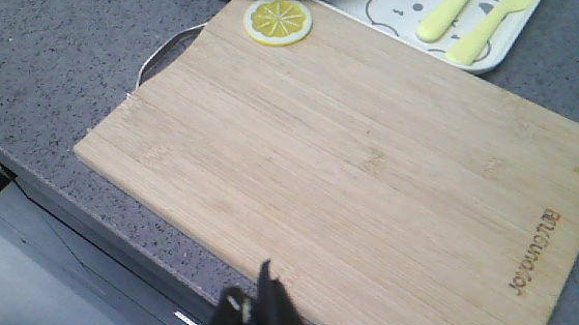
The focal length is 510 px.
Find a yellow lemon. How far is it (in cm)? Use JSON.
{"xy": [277, 21], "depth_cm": 43.7}
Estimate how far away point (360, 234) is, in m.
0.341
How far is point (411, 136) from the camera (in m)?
0.380
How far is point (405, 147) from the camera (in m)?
0.376
